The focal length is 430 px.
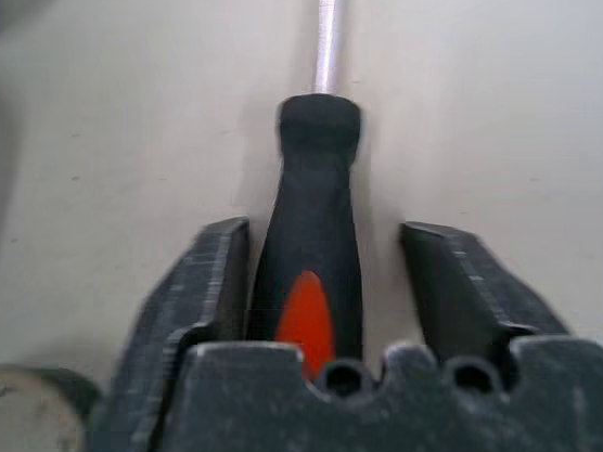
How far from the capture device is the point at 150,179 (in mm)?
113

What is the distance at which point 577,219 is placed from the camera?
11.2 centimetres

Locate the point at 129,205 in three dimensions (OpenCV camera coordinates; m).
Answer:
(-0.044, -0.005, 0.111)

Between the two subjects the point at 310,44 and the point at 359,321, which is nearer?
the point at 359,321

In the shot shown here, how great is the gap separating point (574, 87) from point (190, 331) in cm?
12.5

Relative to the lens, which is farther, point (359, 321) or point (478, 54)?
point (478, 54)

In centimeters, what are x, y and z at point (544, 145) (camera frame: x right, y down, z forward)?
(6.7, -2.2, 11.8)

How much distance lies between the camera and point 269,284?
9.6cm

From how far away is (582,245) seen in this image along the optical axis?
0.109m

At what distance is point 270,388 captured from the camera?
54 millimetres

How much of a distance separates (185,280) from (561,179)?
3.97 inches

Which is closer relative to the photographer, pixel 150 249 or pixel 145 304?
pixel 145 304

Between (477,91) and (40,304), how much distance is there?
127mm

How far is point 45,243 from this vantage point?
4.24 inches

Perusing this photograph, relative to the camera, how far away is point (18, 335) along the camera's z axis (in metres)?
0.099

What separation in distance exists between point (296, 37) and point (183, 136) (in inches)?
1.72

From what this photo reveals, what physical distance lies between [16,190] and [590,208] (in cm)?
15.0

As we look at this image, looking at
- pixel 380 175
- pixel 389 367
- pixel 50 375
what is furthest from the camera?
pixel 380 175

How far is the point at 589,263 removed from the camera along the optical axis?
108mm

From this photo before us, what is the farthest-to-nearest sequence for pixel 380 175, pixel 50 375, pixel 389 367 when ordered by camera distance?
1. pixel 380 175
2. pixel 50 375
3. pixel 389 367

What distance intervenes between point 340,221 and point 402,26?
6.7cm

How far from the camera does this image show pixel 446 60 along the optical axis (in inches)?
4.90

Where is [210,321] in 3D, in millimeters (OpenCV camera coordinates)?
(-13, 14, 63)
